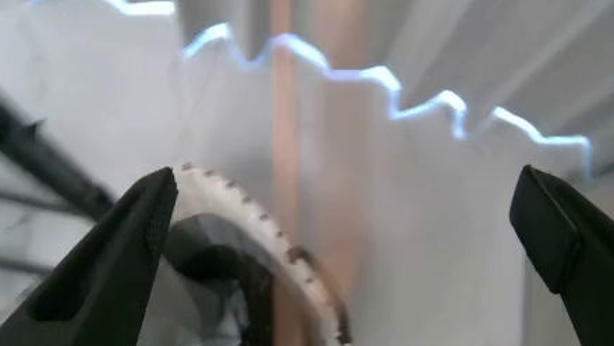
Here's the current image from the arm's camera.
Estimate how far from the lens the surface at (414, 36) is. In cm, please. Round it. ~105 cm
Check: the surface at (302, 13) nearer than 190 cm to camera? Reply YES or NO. YES
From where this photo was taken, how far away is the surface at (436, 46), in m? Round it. ~0.99 m
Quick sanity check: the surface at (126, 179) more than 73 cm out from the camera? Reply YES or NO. YES
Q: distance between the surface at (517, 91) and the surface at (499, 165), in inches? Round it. ~9 in
